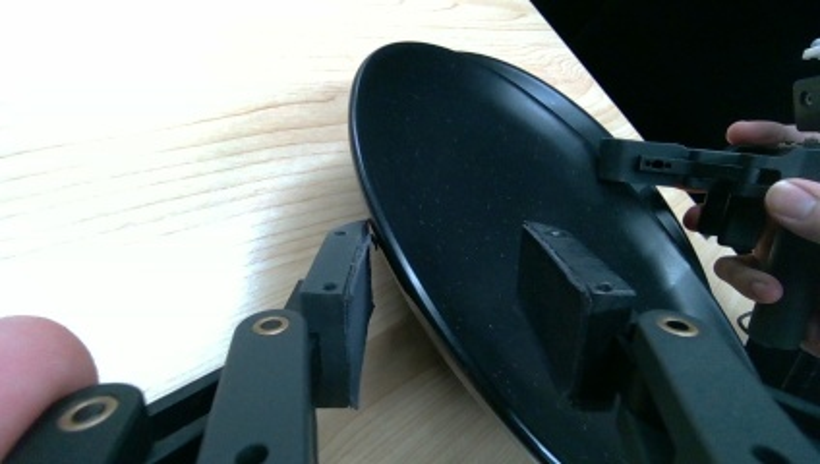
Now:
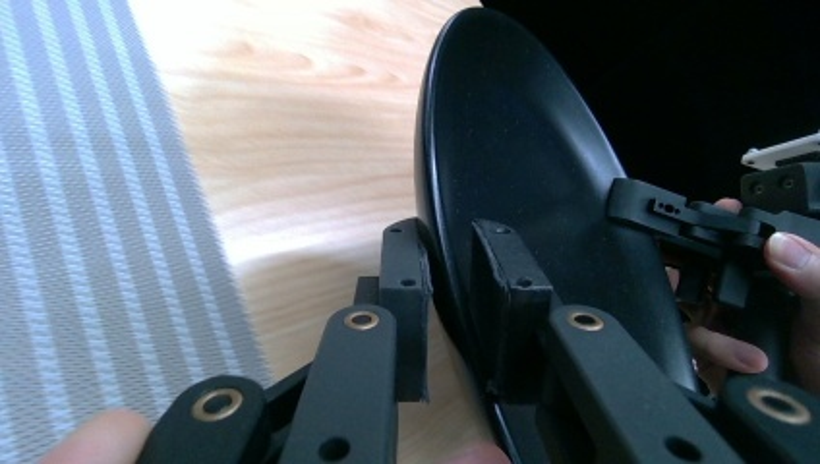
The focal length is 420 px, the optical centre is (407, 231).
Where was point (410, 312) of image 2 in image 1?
on the gripper
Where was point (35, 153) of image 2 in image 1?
out of view
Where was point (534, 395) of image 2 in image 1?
on the gripper
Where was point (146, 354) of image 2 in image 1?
out of view
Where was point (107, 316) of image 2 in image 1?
out of view
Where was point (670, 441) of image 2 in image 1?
on the gripper
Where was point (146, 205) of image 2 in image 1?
out of view
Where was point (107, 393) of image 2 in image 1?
out of view
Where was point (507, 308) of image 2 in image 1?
on the gripper
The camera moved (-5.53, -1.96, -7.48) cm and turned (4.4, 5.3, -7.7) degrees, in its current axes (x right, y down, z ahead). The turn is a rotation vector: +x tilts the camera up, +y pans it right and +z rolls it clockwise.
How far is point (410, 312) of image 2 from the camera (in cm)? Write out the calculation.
Match in image 1: it moves with the camera, so can't triangulate
Depth: about 7.9 cm
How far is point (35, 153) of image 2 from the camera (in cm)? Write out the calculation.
Match in image 1: out of view, so can't triangulate
Depth: about 15.2 cm
